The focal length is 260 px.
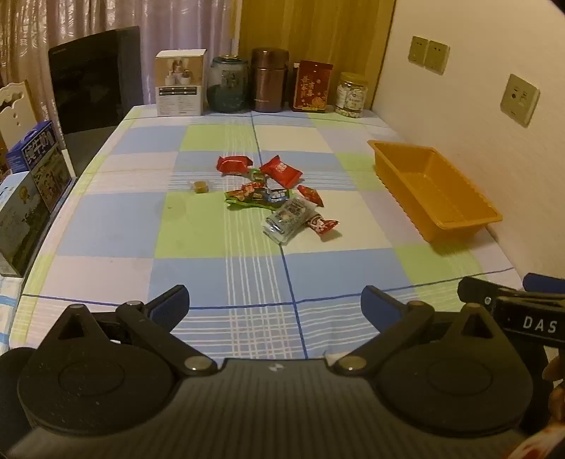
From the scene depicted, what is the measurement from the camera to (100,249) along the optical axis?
0.32 meters

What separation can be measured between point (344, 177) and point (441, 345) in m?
0.48

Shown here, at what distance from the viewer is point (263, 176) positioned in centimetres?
47.5

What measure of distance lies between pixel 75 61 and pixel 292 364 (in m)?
1.08

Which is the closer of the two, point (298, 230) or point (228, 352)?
point (228, 352)

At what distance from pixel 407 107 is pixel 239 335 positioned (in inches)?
30.76

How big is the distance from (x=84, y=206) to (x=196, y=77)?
0.44 m

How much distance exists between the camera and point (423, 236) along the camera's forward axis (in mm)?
403

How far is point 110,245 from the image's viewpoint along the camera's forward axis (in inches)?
12.91

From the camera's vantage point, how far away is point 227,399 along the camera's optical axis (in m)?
0.05

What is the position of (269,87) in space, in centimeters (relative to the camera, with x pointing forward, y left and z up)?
(69.5, 1.5, 39.3)

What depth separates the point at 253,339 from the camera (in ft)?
0.86

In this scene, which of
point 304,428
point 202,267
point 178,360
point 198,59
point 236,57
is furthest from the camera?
point 236,57

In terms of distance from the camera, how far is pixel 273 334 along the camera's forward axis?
0.888 feet

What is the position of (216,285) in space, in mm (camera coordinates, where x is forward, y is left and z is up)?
(310, 71, -75)

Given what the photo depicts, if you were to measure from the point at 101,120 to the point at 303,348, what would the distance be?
100.5cm

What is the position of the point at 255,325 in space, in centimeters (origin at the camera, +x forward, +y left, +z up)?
(27.7, 2.2, -11.3)

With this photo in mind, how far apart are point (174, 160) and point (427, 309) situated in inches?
20.46

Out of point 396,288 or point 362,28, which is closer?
point 396,288

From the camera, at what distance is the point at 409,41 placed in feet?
1.97

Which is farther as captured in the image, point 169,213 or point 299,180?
point 299,180

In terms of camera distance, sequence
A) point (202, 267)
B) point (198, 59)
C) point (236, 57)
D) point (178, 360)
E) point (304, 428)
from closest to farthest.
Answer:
point (304, 428) → point (178, 360) → point (202, 267) → point (198, 59) → point (236, 57)

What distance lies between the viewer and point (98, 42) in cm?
57.9
